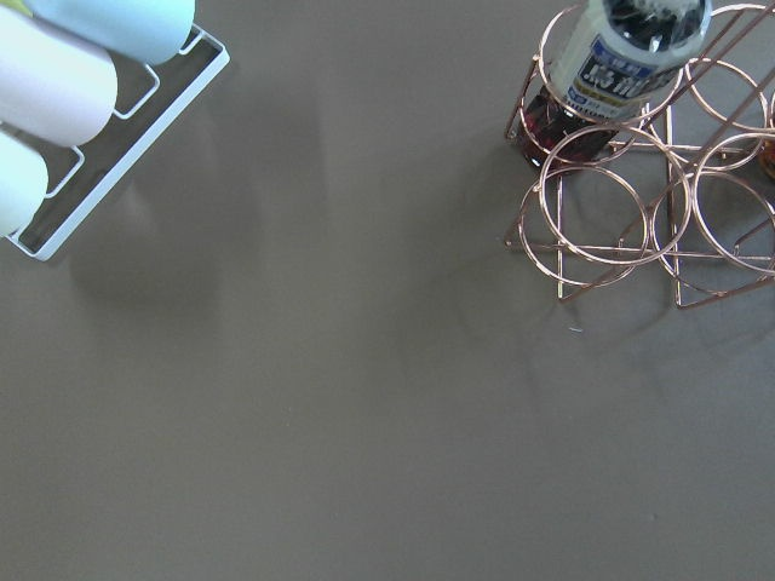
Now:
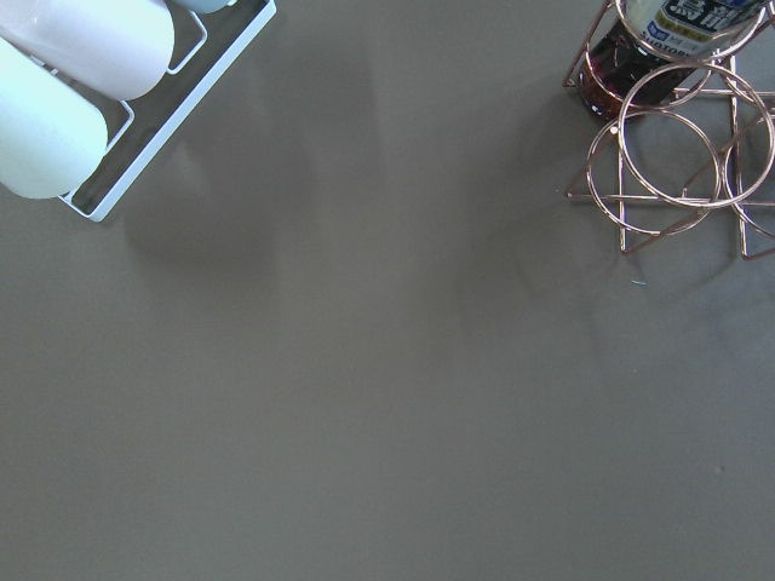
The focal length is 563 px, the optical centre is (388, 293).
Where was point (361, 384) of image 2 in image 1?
[300, 427]
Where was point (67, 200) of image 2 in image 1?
[14, 239]
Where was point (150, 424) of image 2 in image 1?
[87, 465]
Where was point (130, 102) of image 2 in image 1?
[80, 147]
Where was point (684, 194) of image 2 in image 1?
[621, 244]
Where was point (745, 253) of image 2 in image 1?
[679, 303]
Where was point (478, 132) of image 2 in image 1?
[423, 180]
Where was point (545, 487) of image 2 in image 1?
[480, 534]
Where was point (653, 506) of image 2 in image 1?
[587, 554]
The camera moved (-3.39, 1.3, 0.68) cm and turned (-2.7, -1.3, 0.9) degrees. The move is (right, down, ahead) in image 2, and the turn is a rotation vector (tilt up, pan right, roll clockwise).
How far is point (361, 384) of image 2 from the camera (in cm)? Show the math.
Same point in image 1: (300, 427)
Lens distortion: small
Without the rotation = (300, 427) rotated by (2.7, 1.3, -0.9) degrees = (316, 400)
Parallax in x = 316 - 361 = -45 px
Pixels from centre = 316 - 388 = -72 px
Depth = (focal length × move right - pixels from centre × move ahead) / parallax = (563 × (-3.39) - (-72) × 0.68) / (-45) = (-1908.57 - (-48.96)) / (-45) = -1859.61 / (-45) = 41.3 cm
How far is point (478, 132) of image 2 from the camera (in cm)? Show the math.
Same point in image 1: (423, 180)
Lens distortion: small
Without the rotation = (423, 180) rotated by (2.7, 1.3, -0.9) degrees = (434, 151)
Parallax in x = 434 - 478 = -44 px
Pixels from centre = 434 - 388 = 46 px
Depth = (focal length × move right - pixels from centre × move ahead) / parallax = (563 × (-3.39) - 46 × 0.68) / (-44) = (-1908.57 - 31.28) / (-44) = -1939.85 / (-44) = 44.1 cm
